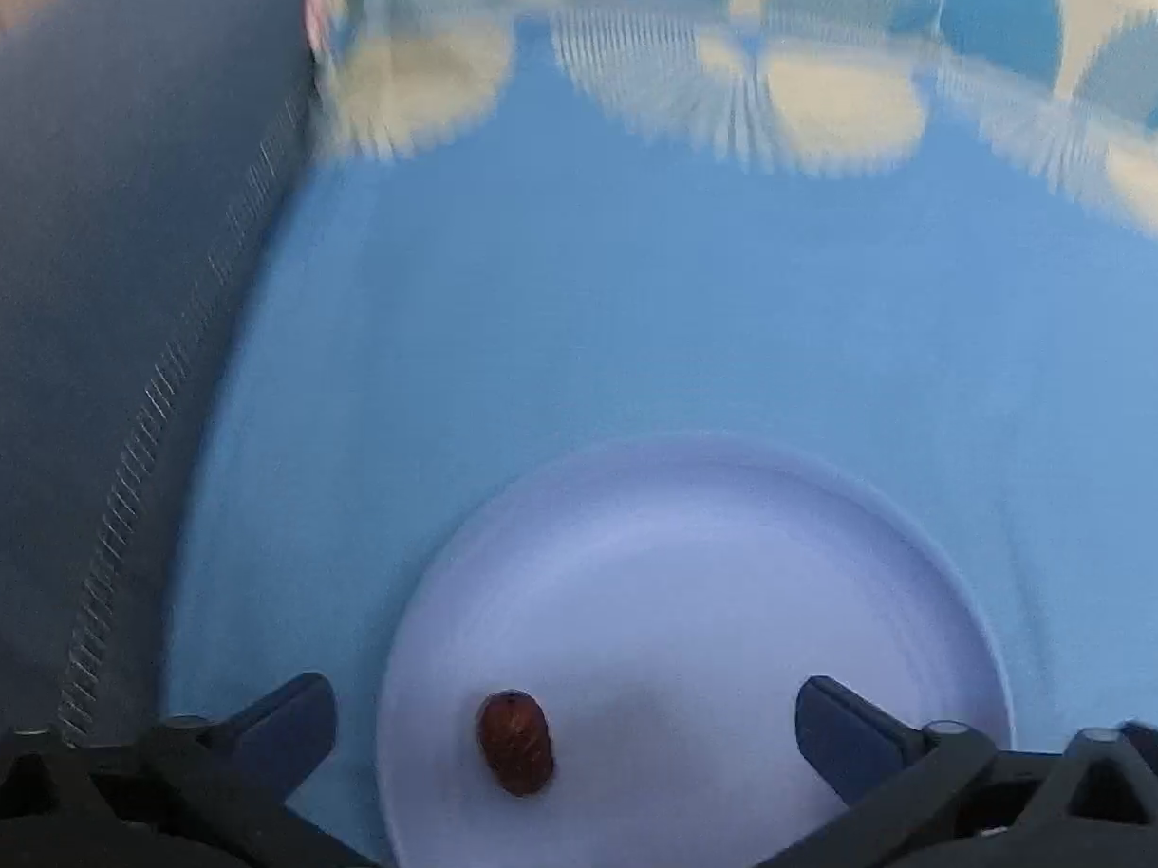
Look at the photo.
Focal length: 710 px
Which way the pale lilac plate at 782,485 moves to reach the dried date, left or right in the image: left.
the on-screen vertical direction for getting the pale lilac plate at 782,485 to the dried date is down
